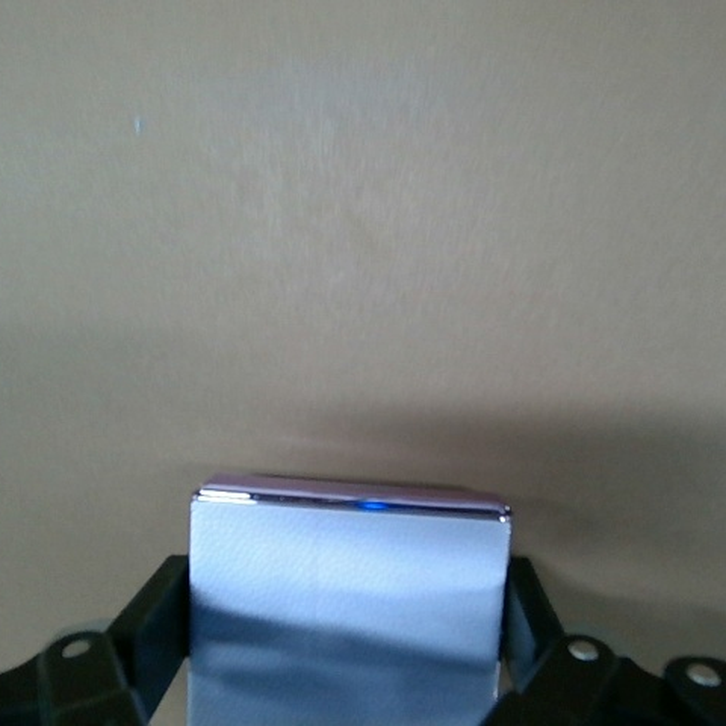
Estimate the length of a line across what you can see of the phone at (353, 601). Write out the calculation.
Actual size ≈ 7.3 cm
Opposite edges: (190, 600), (500, 603)
Apparent size = √((500 − 190)² + (603 − 600)²) = 310 px
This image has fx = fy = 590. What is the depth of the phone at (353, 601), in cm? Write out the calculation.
Depth = focal length × actual size / apparent size = 590 × 7.3 / 310 = 13.9 cm
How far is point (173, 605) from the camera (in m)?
0.135
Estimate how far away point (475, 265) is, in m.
0.149
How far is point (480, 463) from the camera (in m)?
0.151
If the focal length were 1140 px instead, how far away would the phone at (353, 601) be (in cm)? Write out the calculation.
Depth = focal length × actual size / apparent size = 1140 × 7.3 / 310 = 26.8 cm
